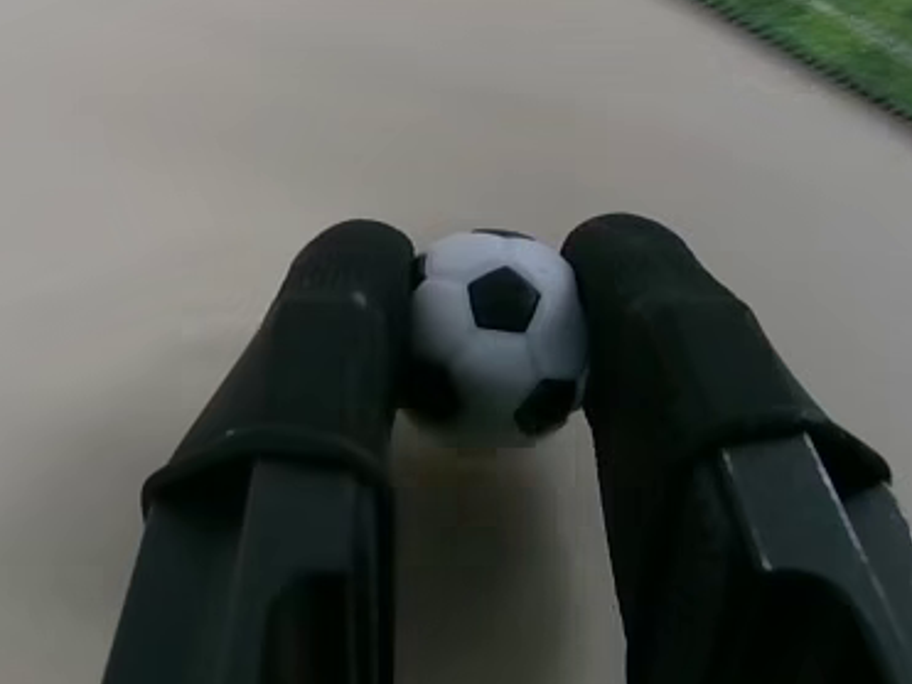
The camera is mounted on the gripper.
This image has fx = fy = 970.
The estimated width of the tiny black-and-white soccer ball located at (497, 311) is 0.016 meters.
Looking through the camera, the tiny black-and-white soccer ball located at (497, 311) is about 0.087 meters away.
